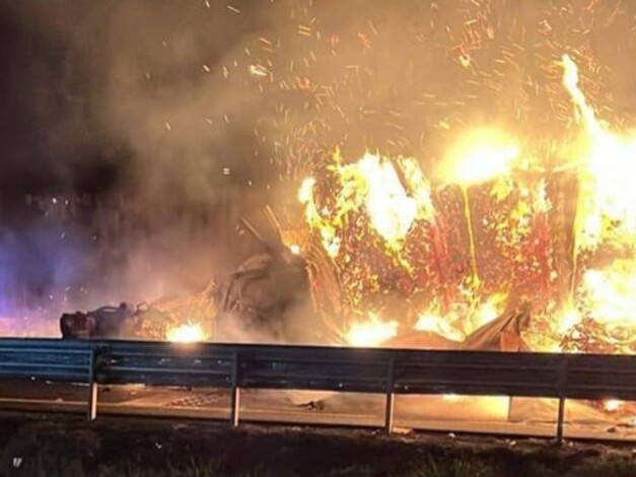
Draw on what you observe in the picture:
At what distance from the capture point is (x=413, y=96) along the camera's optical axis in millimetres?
24531

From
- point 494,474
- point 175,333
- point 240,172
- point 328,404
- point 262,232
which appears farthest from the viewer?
point 240,172

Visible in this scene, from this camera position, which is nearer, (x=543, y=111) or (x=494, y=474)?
(x=494, y=474)

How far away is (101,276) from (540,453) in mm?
31303

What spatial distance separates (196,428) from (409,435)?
2.37 meters

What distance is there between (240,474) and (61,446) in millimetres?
2194

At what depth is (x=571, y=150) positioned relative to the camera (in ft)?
73.9

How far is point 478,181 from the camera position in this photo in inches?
948

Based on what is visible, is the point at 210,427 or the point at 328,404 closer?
the point at 210,427

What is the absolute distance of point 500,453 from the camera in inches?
384

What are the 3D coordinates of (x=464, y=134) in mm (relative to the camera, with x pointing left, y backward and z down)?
(-3681, -24500, -2620)

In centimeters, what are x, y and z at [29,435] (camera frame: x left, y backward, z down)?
(320, -1081, 219)

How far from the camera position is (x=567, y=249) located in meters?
22.1

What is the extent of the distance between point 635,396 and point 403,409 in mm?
3605

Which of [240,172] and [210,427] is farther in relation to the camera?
[240,172]

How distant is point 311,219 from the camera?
25562 millimetres

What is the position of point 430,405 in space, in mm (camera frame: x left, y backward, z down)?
(-1572, -13570, 2329)

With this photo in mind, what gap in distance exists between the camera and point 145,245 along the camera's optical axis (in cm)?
3856

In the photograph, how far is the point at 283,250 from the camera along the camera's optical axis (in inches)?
808

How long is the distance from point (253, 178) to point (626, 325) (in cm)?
1756

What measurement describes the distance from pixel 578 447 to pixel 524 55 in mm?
14616

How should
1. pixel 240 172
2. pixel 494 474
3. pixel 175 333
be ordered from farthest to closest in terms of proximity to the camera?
1. pixel 240 172
2. pixel 175 333
3. pixel 494 474

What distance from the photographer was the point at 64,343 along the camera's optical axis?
41.8 feet
